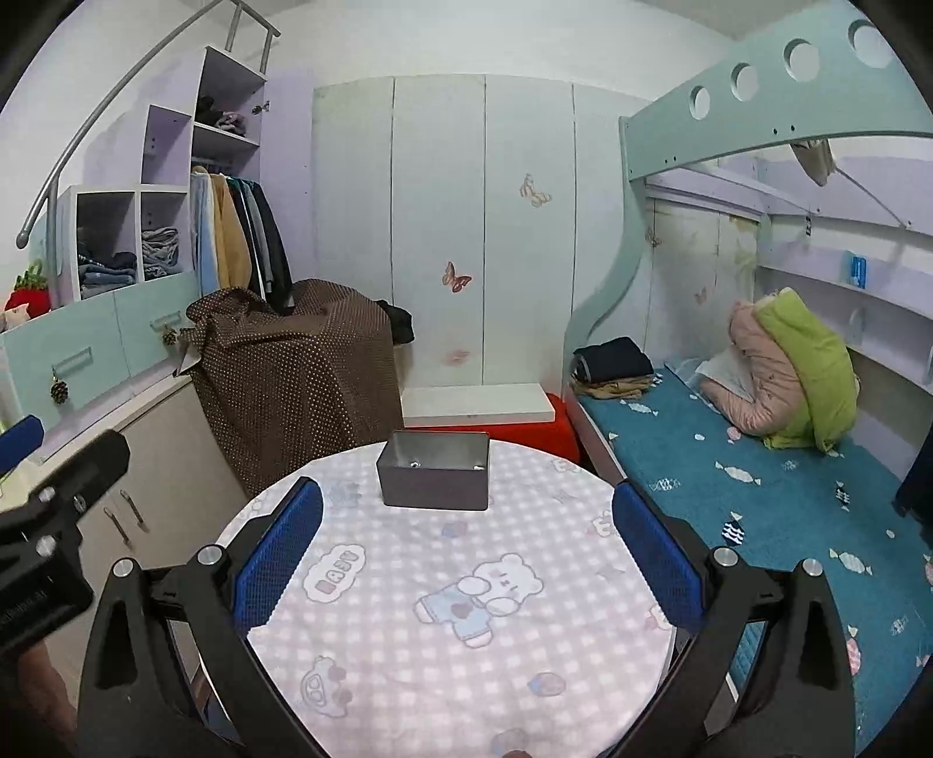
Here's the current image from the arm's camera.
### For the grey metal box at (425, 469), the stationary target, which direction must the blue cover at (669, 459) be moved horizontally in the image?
left

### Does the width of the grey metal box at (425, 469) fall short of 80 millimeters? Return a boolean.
False

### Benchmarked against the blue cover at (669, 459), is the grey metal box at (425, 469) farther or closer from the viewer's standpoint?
closer

